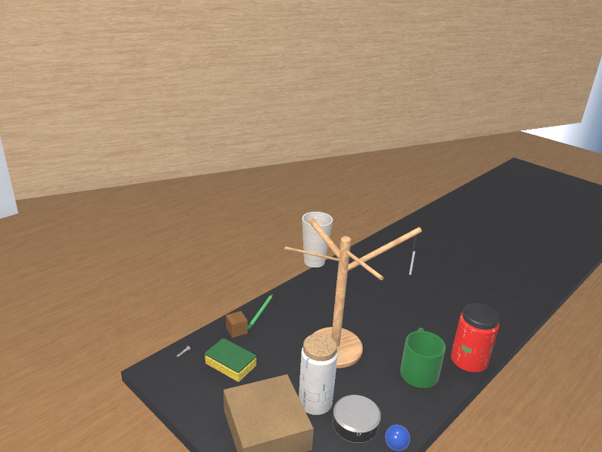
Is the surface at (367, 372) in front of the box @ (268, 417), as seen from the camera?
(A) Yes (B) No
(B)
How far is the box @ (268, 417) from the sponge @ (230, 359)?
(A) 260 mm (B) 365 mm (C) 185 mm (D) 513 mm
(C)
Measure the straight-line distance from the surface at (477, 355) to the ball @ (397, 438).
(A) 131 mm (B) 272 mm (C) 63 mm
(B)
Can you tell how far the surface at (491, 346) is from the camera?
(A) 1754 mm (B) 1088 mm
(B)
